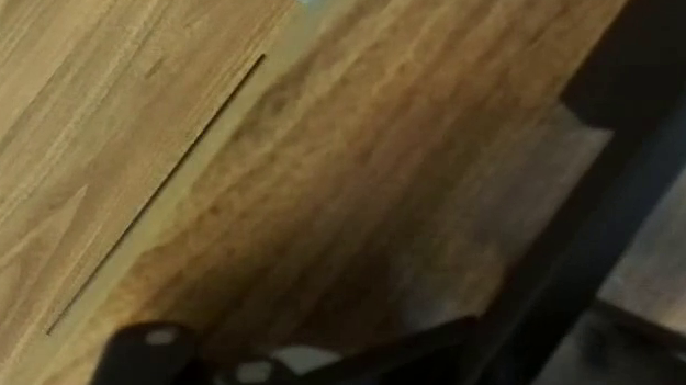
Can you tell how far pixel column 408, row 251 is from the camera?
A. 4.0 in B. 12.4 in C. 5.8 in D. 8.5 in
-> C
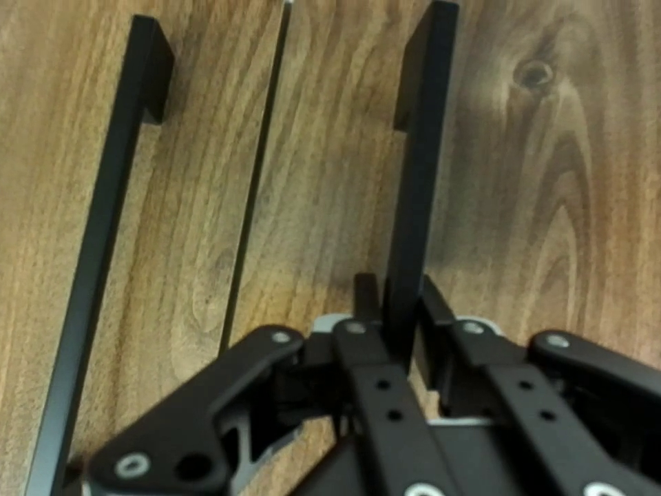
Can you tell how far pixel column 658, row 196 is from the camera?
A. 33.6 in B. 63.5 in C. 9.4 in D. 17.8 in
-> C
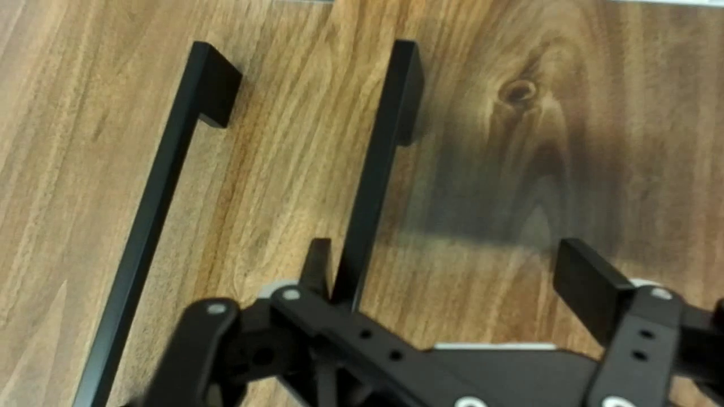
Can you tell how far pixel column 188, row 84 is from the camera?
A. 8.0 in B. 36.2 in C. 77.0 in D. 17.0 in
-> A
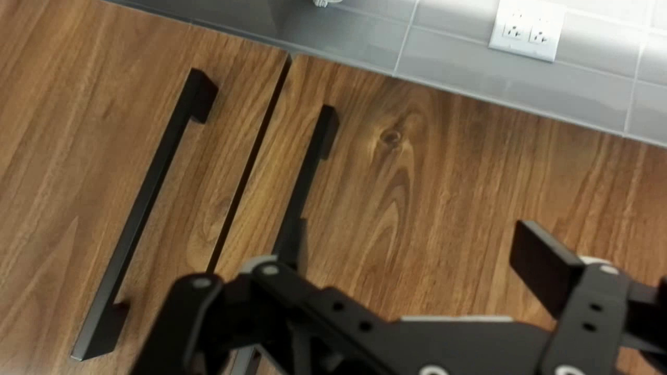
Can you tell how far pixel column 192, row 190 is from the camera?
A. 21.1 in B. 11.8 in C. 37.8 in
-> B
